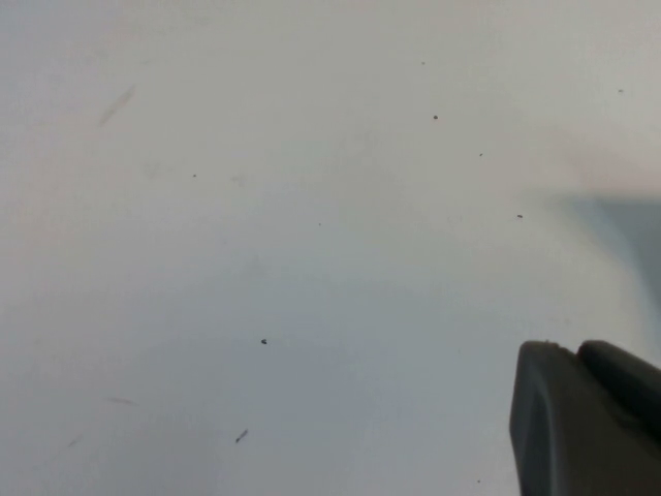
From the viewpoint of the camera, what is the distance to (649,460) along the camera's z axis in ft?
0.235

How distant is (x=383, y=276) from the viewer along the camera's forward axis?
0.989 ft

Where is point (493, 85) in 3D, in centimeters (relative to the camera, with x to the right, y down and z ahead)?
(10.7, -11.0, 40.4)

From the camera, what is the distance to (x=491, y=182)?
1.123 ft

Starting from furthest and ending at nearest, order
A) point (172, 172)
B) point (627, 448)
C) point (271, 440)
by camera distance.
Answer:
point (172, 172) > point (271, 440) > point (627, 448)

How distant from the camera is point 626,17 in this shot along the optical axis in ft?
1.478

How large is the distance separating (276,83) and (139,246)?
156 mm

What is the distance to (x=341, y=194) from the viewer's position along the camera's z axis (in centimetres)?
34.3

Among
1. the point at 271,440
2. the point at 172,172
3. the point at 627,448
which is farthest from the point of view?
the point at 172,172

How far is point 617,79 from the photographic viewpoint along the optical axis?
0.398m

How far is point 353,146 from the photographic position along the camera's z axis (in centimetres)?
36.9

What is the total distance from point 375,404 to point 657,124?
246mm

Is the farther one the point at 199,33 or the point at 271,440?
the point at 199,33

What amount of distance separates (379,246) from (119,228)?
0.139 metres

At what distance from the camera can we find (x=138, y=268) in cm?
31.4

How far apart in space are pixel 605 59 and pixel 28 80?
0.386 meters

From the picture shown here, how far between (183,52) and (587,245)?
0.299m

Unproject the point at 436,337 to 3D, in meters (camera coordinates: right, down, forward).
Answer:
(0.049, 0.036, 0.276)

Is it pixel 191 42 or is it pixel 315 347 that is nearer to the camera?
pixel 315 347

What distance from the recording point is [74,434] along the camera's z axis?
0.837 feet

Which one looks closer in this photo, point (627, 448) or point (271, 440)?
point (627, 448)

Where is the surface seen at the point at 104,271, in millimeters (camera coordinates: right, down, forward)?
(-111, 7, 314)

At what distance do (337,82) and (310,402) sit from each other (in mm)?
235
